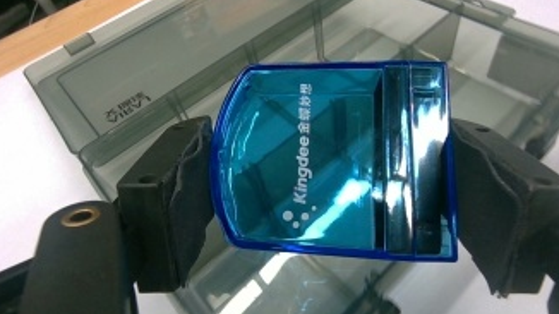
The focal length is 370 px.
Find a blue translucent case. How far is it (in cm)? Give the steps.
Position in the image: (333, 158)
Edges: (211, 161), (451, 161)
Apparent span = 451 - 211 = 240 px
True span: about 6.2 cm
Depth = focal length * true span / apparent span = 370 * 6.2 / 240 = 9.6 cm
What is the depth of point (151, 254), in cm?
7.9
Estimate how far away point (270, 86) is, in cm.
10.6
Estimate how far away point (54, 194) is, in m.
0.202
